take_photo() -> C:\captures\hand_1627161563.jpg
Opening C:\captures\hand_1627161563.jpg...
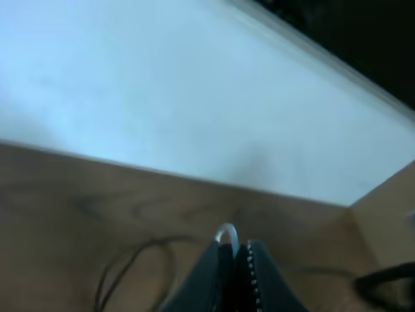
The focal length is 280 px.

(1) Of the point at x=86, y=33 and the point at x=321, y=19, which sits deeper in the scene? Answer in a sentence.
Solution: The point at x=321, y=19 lies farther out.
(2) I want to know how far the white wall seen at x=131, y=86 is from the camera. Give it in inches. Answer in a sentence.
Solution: It's roughly 18.3 inches from the lens.
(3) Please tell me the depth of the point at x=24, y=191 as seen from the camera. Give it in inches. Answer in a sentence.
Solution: Its depth is about 18.3 inches.
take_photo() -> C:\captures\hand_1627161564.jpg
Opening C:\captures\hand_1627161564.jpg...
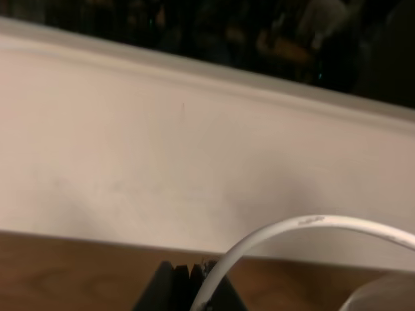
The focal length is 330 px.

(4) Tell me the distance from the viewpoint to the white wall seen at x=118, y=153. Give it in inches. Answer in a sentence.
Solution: It's 20.9 inches away.
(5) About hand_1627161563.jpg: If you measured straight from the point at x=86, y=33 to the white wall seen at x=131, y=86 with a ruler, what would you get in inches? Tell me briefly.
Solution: 3.9 inches
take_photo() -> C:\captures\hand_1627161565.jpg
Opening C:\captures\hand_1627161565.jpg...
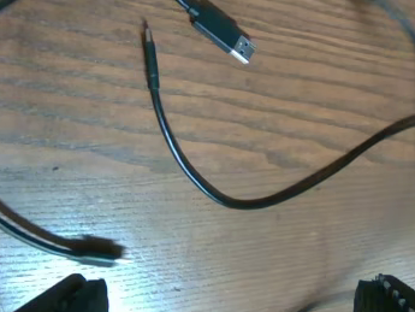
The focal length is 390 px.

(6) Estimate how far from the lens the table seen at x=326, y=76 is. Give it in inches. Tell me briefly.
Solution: 10.7 inches, roughly.
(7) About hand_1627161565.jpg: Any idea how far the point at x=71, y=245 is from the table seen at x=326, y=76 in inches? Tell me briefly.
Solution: Approximately 7.8 inches.
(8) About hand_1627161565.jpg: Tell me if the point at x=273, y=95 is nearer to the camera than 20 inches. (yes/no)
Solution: Yes.
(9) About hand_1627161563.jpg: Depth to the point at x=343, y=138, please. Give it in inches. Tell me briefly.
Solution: Roughly 26.6 inches.
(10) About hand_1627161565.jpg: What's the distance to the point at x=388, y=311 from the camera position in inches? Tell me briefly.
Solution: 3.3 inches from the camera.
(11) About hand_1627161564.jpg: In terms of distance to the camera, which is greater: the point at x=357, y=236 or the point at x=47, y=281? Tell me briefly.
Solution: Looks like the point at x=357, y=236.
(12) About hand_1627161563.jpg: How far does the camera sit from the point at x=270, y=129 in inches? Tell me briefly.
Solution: 23.7 inches or so.
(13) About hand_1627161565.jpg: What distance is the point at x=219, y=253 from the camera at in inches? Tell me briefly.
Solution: Roughly 10.5 inches.
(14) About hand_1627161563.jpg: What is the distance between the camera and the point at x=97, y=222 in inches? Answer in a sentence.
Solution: The camera is 19.3 inches from the point at x=97, y=222.
